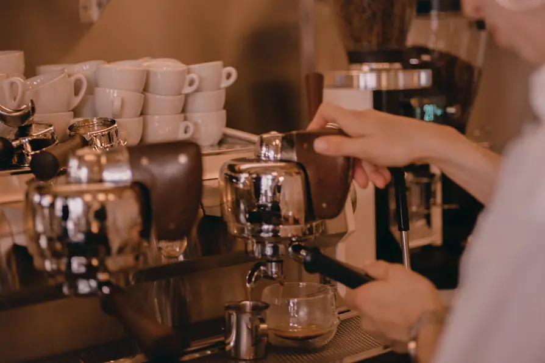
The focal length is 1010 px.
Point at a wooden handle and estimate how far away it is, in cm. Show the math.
Pixel: (170, 184)
Endpoints: (162, 144), (180, 238)
Size in the image = √((180 - 162)² + (238 - 144)²) = 96 px
True size ≈ 10.3 cm
Depth = focal length · true size / size in the image = 1010 · 10.3 / 96 = 108.4 cm
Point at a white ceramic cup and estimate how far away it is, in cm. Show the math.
Pixel: (53, 92)
Endpoints: (8, 96), (86, 88)
Size in the image = √((86 - 8)² + (96 - 88)²) = 78 px
True size ≈ 10.8 cm
Depth = focal length · true size / size in the image = 1010 · 10.8 / 78 = 139.8 cm
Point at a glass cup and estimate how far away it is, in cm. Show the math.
Pixel: (300, 315)
Endpoints: (261, 299), (338, 323)
Size in the image = √((338 - 261)² + (323 - 299)²) = 81 px
True size ≈ 10.1 cm
Depth = focal length · true size / size in the image = 1010 · 10.1 / 81 = 125.9 cm
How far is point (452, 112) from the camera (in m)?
1.975
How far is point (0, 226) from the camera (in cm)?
113.7
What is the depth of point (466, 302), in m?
0.945
